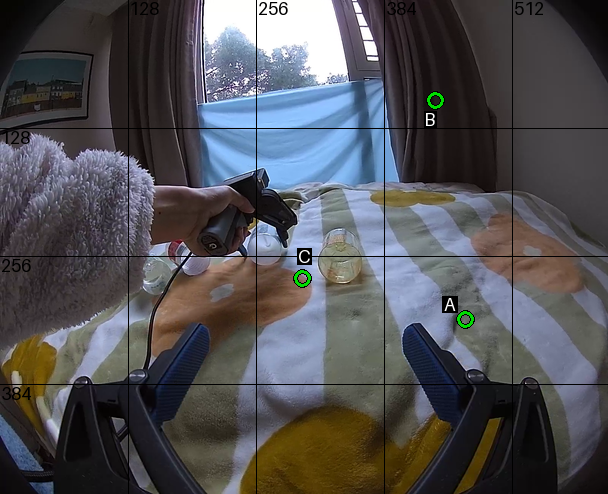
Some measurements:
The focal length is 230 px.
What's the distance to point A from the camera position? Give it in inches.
8

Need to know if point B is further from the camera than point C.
Yes.

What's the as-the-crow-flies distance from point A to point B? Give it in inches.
43

